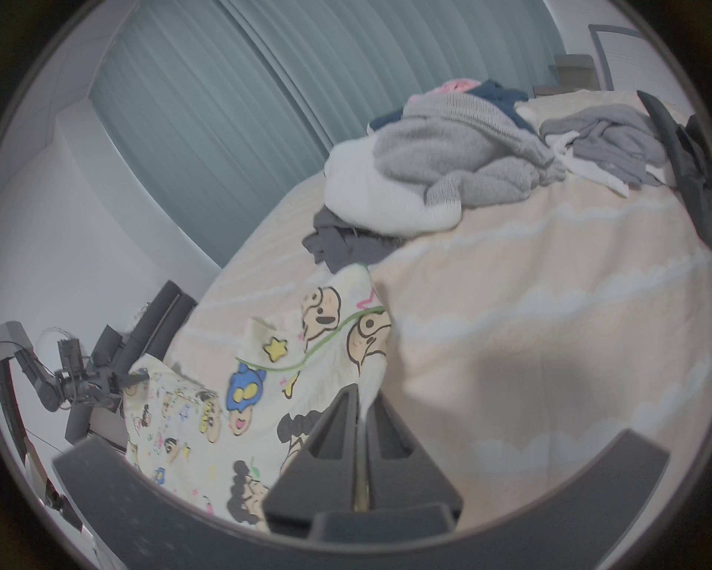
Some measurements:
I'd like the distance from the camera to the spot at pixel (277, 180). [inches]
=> The depth is 47.0 inches.
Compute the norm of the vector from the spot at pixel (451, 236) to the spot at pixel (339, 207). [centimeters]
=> That's roughly 11.2 centimeters.
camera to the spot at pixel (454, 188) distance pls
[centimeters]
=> About 14.6 centimeters.
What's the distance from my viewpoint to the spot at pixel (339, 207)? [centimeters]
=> Its depth is about 19.0 centimeters.
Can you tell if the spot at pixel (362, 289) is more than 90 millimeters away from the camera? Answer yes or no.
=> Yes.
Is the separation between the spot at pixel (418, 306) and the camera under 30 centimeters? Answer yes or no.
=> Yes.
